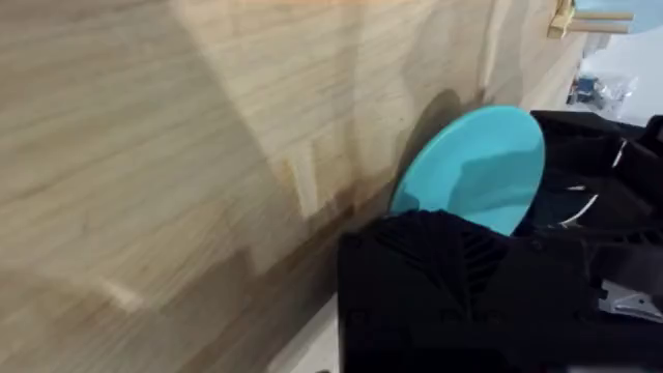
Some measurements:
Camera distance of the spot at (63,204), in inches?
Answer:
Depth: 2.7in.
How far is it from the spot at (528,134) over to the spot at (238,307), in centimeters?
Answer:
My estimate is 17.0cm.
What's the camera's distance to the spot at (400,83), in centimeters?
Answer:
Estimated at 16.3cm.
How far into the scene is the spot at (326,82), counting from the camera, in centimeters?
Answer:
About 12.0cm.
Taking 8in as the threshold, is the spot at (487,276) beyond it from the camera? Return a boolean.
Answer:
False
